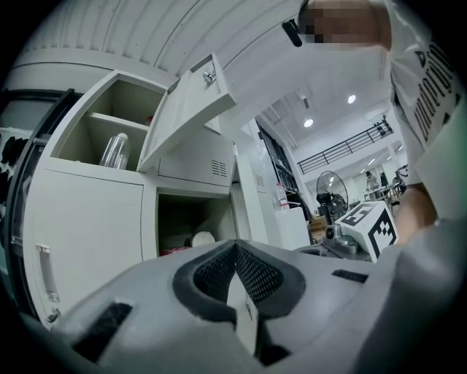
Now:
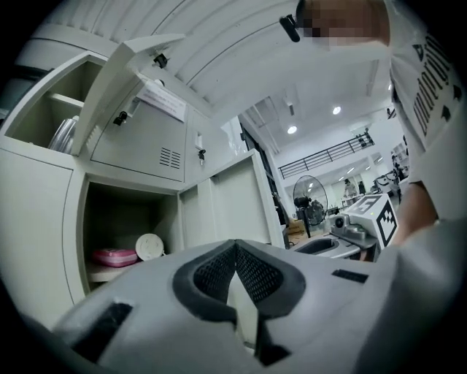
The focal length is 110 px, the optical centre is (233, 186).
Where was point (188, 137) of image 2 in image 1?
[228, 148]
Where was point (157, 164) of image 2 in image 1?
[211, 174]
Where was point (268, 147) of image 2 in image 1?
[285, 142]
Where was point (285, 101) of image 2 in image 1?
[298, 94]
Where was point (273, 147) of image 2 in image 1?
[290, 143]
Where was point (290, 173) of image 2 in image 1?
[310, 168]
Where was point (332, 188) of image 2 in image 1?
[354, 182]
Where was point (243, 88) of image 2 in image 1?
[259, 90]
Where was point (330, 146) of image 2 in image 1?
[349, 137]
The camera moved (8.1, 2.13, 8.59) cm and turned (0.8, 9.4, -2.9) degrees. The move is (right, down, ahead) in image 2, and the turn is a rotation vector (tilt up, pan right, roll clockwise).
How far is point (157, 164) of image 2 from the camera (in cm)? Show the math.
Same point in image 1: (211, 174)
Lens distortion: too large to triangulate
Depth ≈ 27.5 cm
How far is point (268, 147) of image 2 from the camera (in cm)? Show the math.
Same point in image 1: (285, 142)
Lens distortion: too large to triangulate
Depth ≈ 555.4 cm
